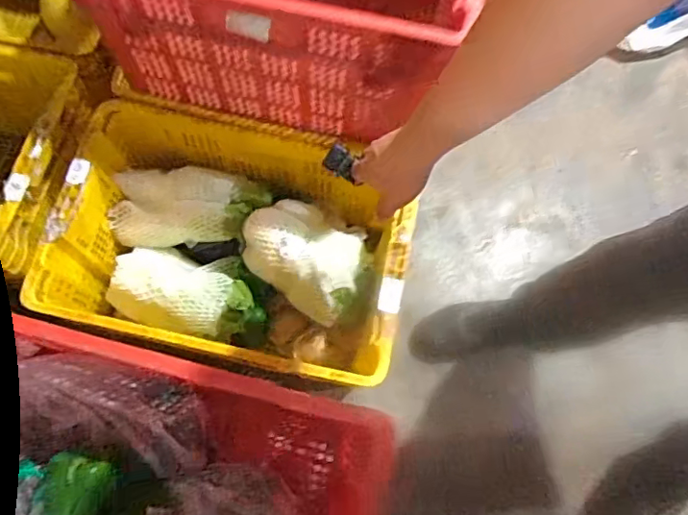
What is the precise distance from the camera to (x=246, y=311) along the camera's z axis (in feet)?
3.301

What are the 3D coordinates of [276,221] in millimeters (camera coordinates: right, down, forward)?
(-121, -64, 966)

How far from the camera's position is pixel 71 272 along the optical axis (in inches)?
38.96

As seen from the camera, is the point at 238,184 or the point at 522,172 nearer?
the point at 238,184

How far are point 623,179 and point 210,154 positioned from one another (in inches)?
36.67

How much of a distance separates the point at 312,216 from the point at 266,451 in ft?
1.436

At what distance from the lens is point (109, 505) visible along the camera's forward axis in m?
0.676

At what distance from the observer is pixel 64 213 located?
0.919 m

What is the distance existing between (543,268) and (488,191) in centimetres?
21.4

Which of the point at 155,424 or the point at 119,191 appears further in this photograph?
the point at 119,191

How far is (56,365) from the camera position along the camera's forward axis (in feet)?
2.488

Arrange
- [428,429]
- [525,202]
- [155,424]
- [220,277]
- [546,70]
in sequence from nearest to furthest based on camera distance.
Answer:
[546,70] < [155,424] < [220,277] < [428,429] < [525,202]

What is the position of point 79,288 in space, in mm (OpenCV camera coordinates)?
(-494, 58, 1012)

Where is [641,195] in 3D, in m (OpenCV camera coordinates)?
(0.687, -0.143, 1.253)

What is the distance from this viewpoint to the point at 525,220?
122.7 centimetres

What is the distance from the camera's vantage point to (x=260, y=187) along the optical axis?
3.452ft

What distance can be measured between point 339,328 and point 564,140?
0.704 meters

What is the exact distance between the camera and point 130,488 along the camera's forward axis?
27.40 inches

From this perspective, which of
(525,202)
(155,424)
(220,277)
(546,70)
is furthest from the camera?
(525,202)

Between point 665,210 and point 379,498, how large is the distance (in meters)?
0.898

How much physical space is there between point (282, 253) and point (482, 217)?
51.8 cm

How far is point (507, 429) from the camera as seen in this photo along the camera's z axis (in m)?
1.144
